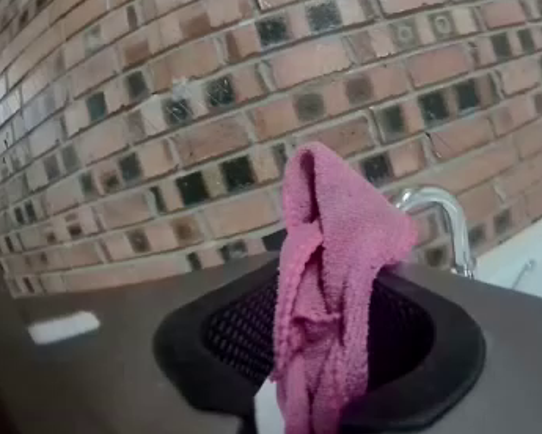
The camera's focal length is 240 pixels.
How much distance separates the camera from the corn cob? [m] corn cob not visible
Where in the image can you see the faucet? [459, 233]
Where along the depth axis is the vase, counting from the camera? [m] can't see any vase
